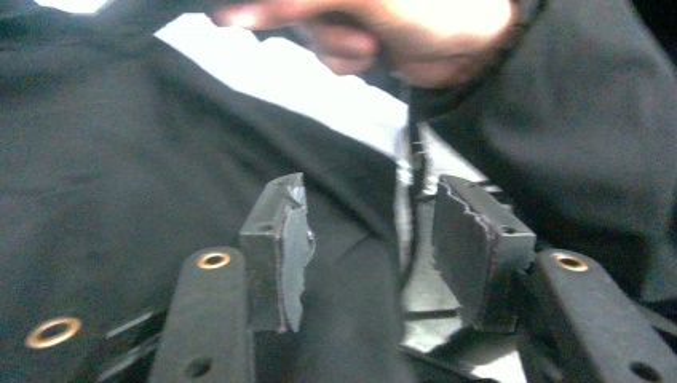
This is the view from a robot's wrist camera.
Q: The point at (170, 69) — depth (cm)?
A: 21.6 centimeters.
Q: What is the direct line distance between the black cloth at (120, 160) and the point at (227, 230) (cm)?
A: 6.5 centimeters.
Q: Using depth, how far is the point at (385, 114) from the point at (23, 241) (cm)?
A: 23.9 centimeters.
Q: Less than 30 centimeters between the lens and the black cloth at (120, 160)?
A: Yes.
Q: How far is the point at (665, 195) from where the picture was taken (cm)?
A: 16.1 centimeters.
